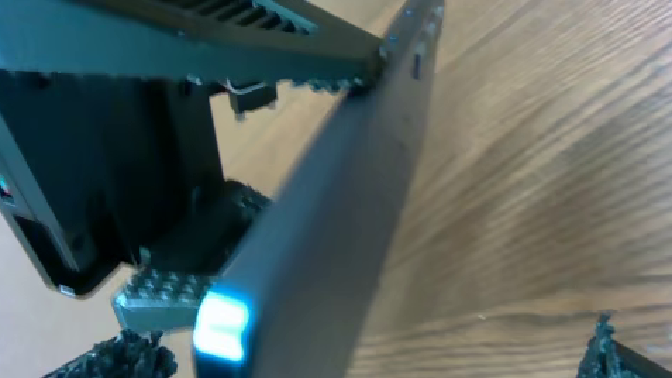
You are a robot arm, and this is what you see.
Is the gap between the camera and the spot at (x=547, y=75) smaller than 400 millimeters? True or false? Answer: True.
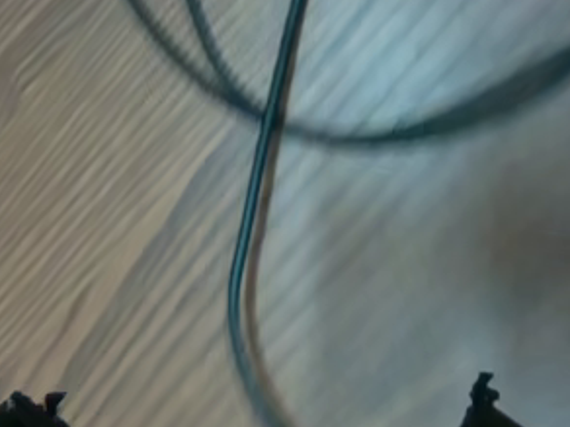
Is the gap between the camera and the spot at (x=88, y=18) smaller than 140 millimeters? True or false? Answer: False.
